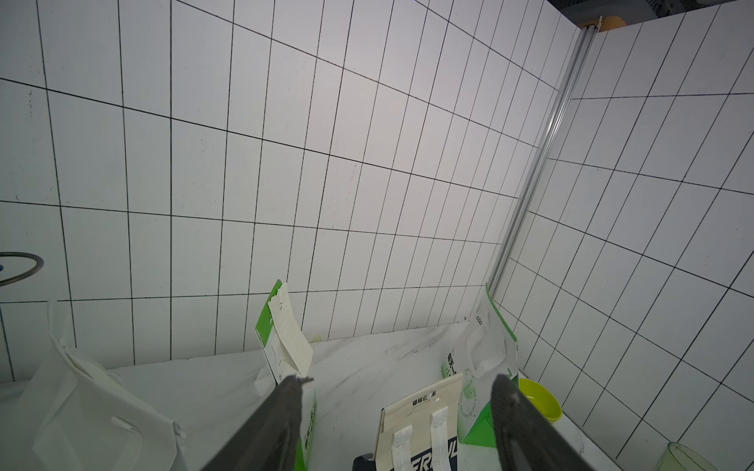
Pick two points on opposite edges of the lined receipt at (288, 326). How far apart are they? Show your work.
True size ~ 12.9 cm
Edges: (276, 294), (307, 374)
Apparent size = sqrt((307 - 276)**2 + (374 - 294)**2) = 86 px
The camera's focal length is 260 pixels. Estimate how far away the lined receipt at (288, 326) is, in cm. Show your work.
Distance from the camera = focal length * true size / apparent size = 260 * 12.9 / 86 = 39.0 cm
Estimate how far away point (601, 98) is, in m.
0.73
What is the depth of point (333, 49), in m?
0.50
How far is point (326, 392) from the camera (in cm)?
57.3
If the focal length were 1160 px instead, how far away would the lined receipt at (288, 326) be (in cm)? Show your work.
Distance from the camera = focal length * true size / apparent size = 1160 * 12.9 / 86 = 174.0 cm
